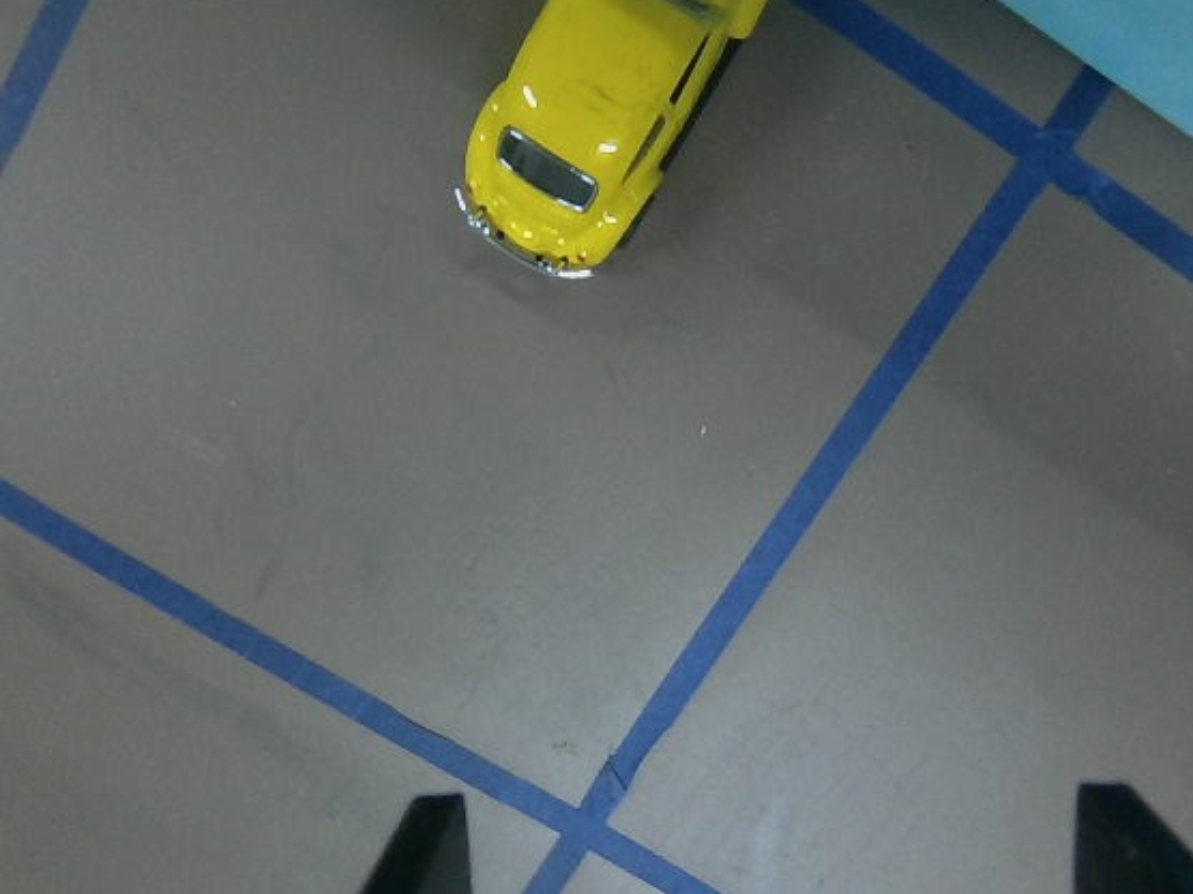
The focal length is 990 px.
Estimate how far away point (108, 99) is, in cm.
26.5
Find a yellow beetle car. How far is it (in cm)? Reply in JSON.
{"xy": [631, 41], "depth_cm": 22.9}
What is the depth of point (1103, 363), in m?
0.283
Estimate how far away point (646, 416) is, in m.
0.285
